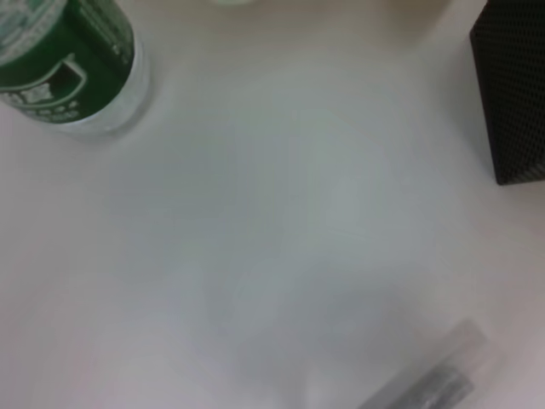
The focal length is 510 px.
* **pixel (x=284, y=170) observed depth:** 22.9 centimetres
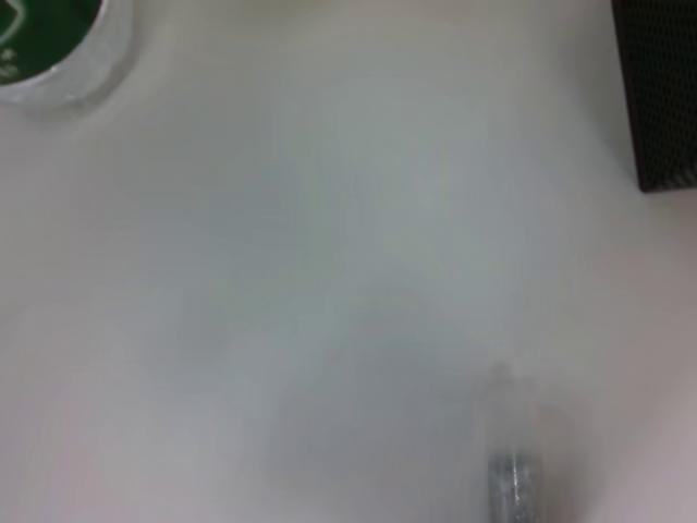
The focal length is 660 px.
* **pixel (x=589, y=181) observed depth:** 19.4 centimetres
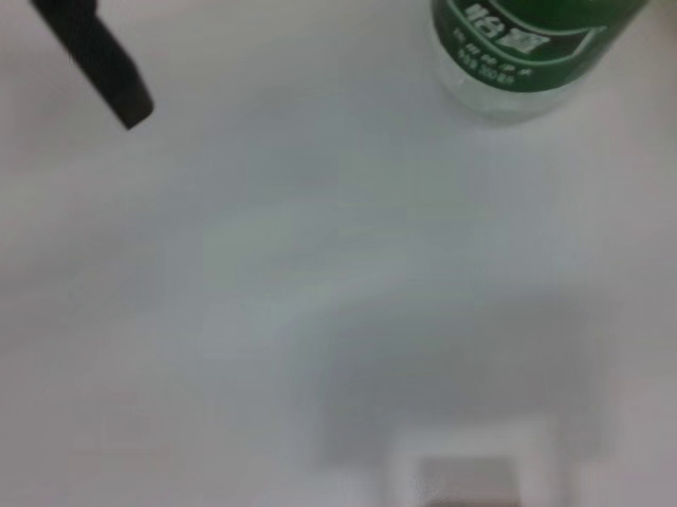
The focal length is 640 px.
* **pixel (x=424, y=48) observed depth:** 23.5 centimetres
